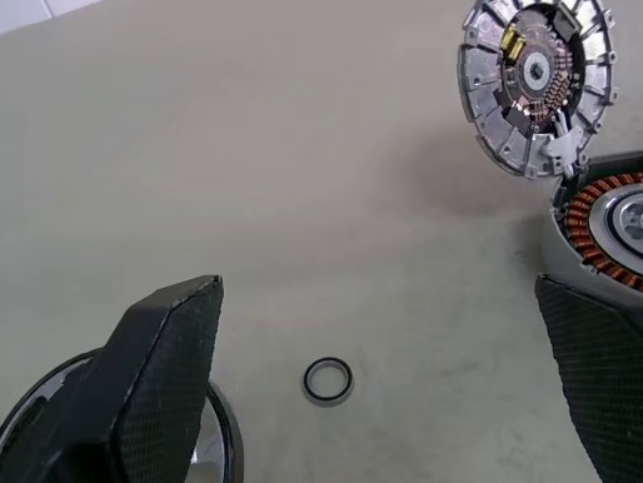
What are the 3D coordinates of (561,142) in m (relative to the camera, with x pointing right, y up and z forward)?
(0.096, 0.040, 0.197)

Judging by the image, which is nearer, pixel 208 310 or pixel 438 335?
pixel 208 310

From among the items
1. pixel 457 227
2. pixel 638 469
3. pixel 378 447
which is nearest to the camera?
pixel 638 469

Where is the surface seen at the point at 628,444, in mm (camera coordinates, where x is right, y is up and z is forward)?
(46, -30, 72)

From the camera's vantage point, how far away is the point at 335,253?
0.736 feet

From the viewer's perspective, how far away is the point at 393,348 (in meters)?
0.19

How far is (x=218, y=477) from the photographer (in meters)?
0.16

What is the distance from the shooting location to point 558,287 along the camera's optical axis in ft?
0.31

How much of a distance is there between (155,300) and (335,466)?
105 mm

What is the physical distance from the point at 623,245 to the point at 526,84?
0.238 feet

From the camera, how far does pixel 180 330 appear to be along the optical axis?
0.254 feet

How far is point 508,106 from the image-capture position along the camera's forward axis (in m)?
0.20

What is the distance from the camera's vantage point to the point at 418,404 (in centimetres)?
17.1

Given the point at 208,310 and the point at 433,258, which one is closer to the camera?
the point at 208,310

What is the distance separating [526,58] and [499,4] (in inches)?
0.92

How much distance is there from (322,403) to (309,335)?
3.0 centimetres

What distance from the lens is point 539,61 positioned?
194mm

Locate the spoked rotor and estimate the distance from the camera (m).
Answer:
(229,456), 0.167 m
